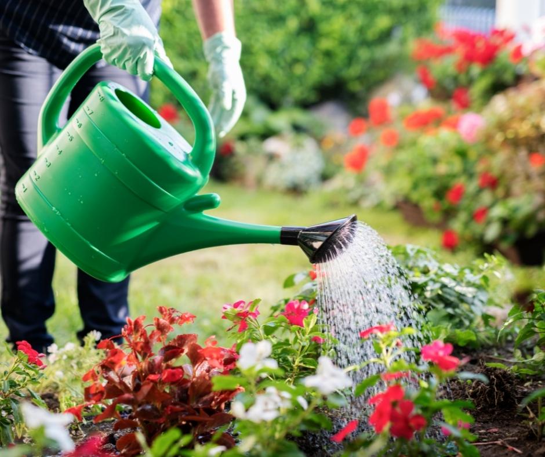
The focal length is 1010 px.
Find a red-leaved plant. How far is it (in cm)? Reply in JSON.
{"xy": [162, 383], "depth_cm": 147.4}
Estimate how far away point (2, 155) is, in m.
1.94
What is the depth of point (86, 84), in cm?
193.1
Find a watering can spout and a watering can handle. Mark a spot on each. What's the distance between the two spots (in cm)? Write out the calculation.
Watering can spout: at (240, 232), depth ≈ 157.4 cm
Watering can handle: at (163, 73), depth ≈ 155.9 cm
Gap across the image ≈ 27.4 cm
Depth gap = 157.4 - 155.9 = 1.5 cm
Straight-line distance = sqrt(gap across the image^2 + depth gap^2) = sqrt(27.4^2 + 1.5^2) = 27.4 cm
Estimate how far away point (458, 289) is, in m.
1.83
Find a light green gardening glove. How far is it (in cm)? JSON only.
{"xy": [225, 80], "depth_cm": 191.1}
